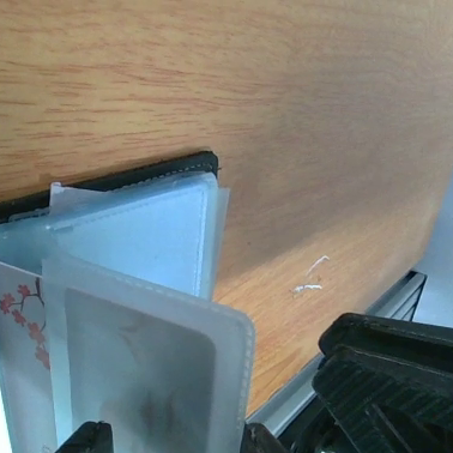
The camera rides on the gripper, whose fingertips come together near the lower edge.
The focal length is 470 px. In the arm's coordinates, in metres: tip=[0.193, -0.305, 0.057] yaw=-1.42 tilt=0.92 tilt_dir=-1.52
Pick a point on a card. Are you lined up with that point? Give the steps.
Card: pixel (18, 300)
Spot straight below the gripper: (173, 447)
Gap right in the image ~ -0.006 m
Gap up in the image ~ 0.024 m
Image right, in the arm's axes = (cos(yaw), sin(yaw)) = (cos(-1.42), sin(-1.42)) = (0.150, -0.989)
Image up, in the arm's axes = (-sin(yaw), cos(yaw)) = (0.989, 0.150)
Move = gap right * image right + gap up * image up = -0.006 * (0.150, -0.989) + 0.024 * (0.989, 0.150) = (0.023, 0.010) m
New position = tip + move = (0.193, -0.305) + (0.023, 0.010) = (0.216, -0.295) m
Distance to move = sqrt(0.023**2 + 0.010**2) = 0.025 m
Lined up (within 0.02 m)? 0.025 >= 0.02, so no
